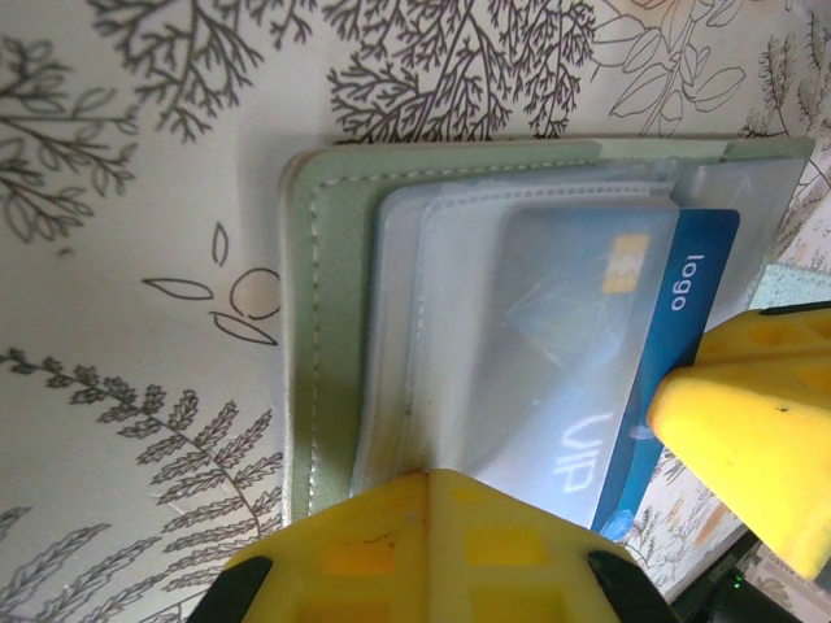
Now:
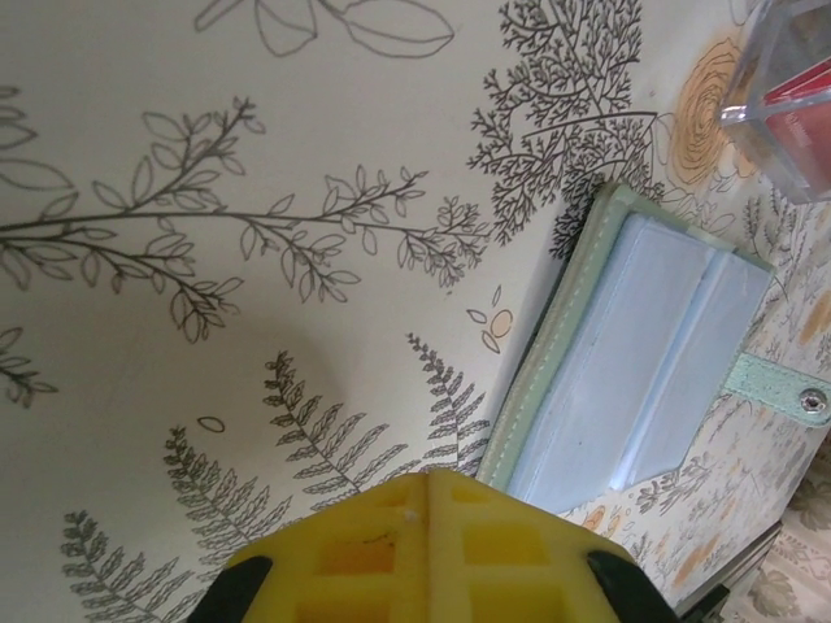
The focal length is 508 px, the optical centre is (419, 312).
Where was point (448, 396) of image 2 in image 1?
[175, 433]
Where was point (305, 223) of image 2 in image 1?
out of view
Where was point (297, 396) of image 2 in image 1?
out of view
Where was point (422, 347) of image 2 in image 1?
[42, 364]
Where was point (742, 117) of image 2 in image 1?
out of view
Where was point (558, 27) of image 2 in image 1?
out of view
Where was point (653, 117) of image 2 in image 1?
out of view
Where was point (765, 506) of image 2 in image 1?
hidden
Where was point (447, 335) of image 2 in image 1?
[109, 333]
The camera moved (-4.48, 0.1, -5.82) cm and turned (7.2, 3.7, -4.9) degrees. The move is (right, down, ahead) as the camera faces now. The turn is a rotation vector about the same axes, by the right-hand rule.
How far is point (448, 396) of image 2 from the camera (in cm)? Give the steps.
In image 1: (175, 433)
Lens distortion: small
Without the rotation = (175, 433) rotated by (-7.2, -3.7, 4.9) degrees = (110, 484)
Disparity in x = 110 − 448 = -338 px
Pixels from centre = 110 − 419 = -309 px
Depth = (focal length × move right − pixels from centre × move ahead) ÷ disparity = (508 × (-4.48) − (-309) × (-5.82)) ÷ (-338) = (-2275.84 − 1798.38) ÷ (-338) = -4074.22 ÷ (-338) = 12.1 cm
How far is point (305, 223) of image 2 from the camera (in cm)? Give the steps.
In image 1: out of view, so can't triangulate
Depth ≈ 8.1 cm
